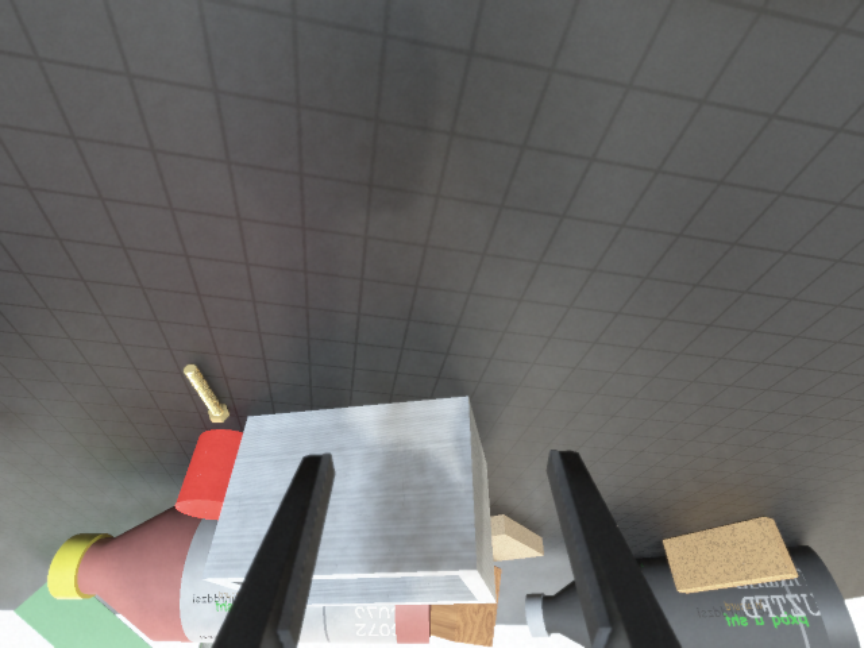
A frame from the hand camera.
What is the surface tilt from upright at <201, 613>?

About 46 degrees.

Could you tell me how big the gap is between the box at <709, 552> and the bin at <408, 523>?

About 0.18 m.

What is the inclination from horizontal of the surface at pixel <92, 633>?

About 90 degrees.

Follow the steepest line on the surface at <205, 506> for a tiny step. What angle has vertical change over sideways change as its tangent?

About 1 degree.

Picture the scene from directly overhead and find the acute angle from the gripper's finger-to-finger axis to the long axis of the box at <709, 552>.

About 54 degrees.

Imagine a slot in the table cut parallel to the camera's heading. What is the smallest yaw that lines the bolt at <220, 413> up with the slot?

About 3 degrees.

